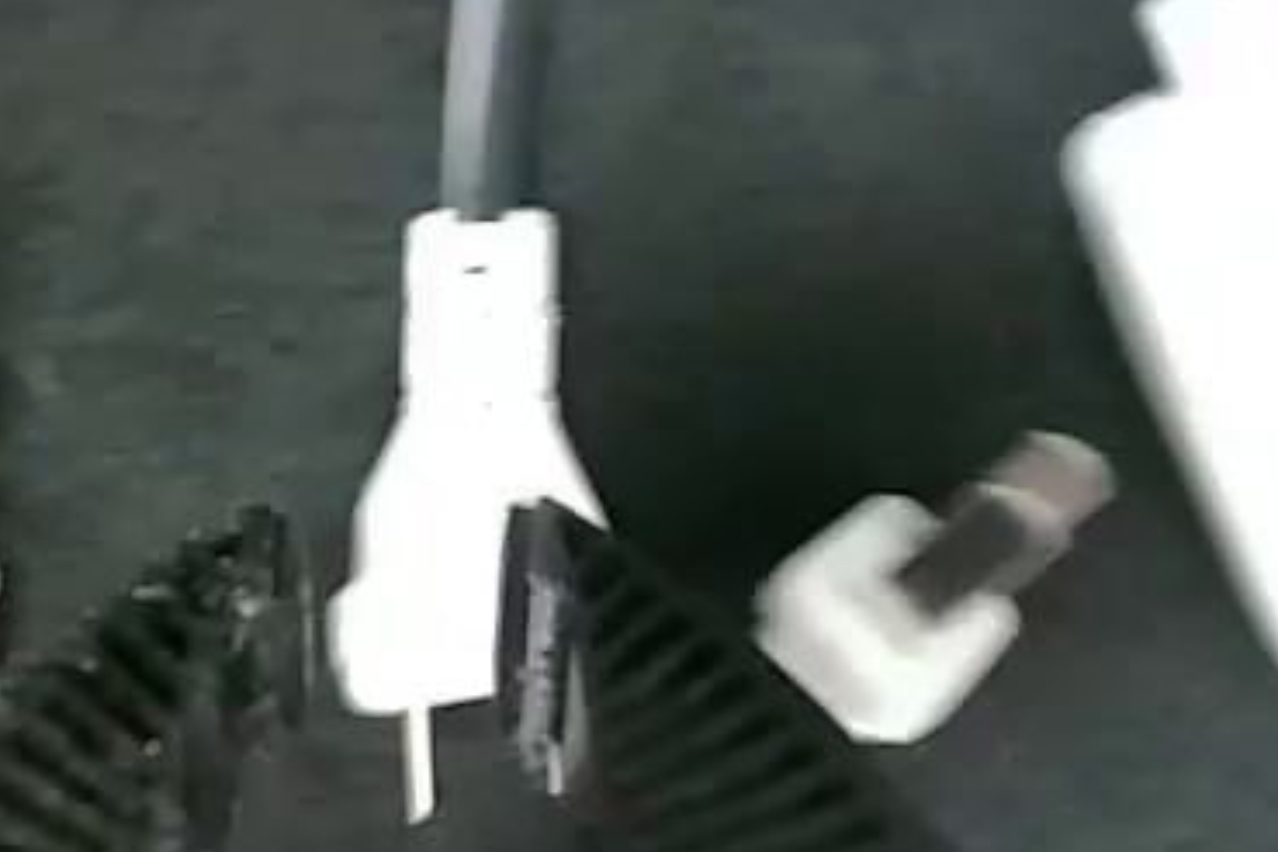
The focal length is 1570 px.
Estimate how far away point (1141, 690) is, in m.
0.13
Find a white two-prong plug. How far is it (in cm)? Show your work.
Pixel: (888, 618)
Endpoints: (877, 498), (1012, 633)
Size in pixels = √((1012 - 877)² + (633 - 498)²) = 191 px
Physical size ≈ 1.4 cm
Distance = focal length × physical size / size in pixels = 1570 × 1.4 / 191 = 11.5 cm
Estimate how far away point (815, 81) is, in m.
0.11
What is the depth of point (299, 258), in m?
0.12
